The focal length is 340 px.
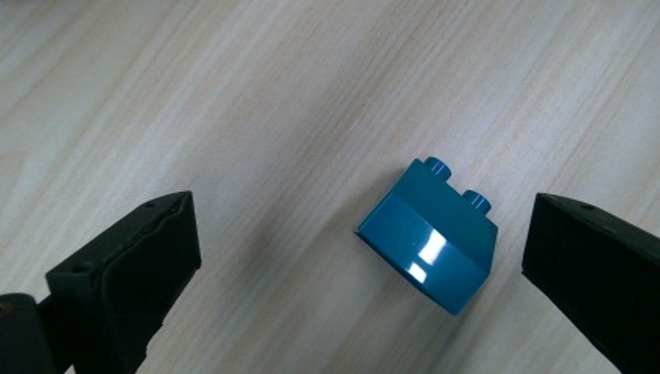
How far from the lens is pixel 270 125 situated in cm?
12.0

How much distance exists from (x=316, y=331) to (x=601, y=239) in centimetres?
8.2

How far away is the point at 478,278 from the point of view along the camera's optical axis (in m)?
0.082

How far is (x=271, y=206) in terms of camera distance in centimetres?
11.7

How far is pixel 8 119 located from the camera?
123 millimetres

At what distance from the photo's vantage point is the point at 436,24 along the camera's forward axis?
124 mm

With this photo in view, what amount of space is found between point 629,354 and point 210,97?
0.133 meters

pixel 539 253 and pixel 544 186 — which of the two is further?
pixel 544 186

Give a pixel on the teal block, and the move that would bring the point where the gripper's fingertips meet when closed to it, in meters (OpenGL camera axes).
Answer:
[428,234], offset (0.015, -0.004, 0.031)

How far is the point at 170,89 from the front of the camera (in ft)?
0.404

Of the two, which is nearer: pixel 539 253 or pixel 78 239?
pixel 539 253

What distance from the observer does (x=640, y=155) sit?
0.382 ft

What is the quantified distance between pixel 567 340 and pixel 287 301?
0.304 feet

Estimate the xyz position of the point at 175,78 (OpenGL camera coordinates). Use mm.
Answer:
(-57, 40, -124)

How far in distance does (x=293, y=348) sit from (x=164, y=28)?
0.124 meters

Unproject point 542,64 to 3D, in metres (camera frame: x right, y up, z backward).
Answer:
(0.077, 0.044, -0.121)

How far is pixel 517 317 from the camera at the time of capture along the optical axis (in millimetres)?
111
